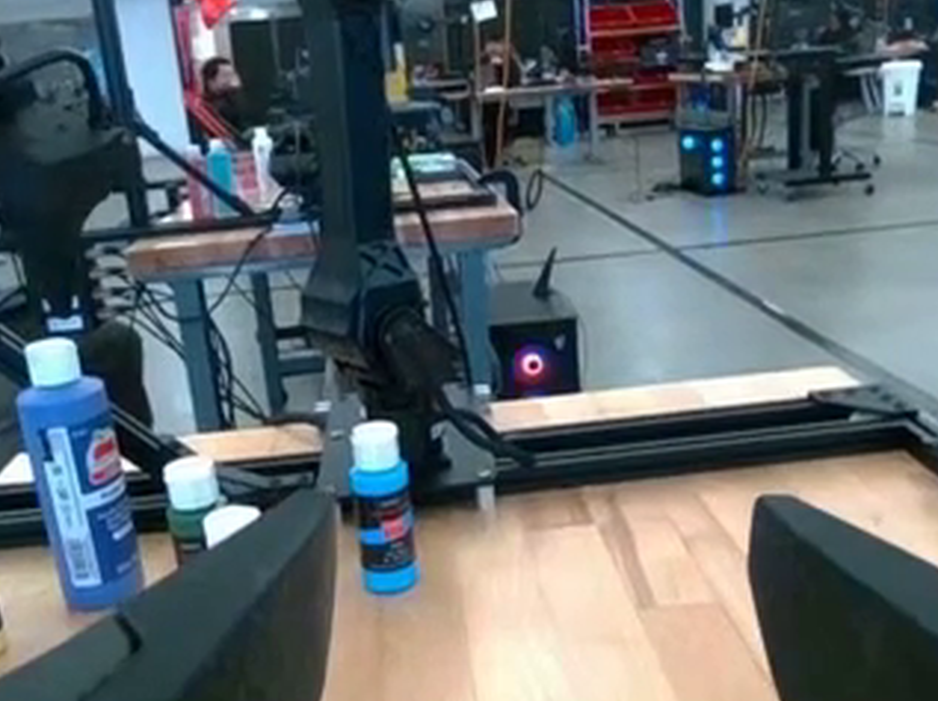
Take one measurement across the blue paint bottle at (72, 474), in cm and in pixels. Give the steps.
True span ≈ 4.9 cm
Edges: (36, 482), (122, 464)
Apparent span = √((122 - 36)² + (482 - 464)²) = 88 px
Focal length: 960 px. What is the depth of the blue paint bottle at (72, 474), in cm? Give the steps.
Distance = focal length · true span / apparent span = 960 · 4.9 / 88 = 53.5 cm
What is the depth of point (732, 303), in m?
4.083
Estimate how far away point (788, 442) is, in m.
0.700
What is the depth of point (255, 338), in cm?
340.2
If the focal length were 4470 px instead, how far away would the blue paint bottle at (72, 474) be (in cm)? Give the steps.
Distance = focal length · true span / apparent span = 4470 · 4.9 / 88 = 248.9 cm
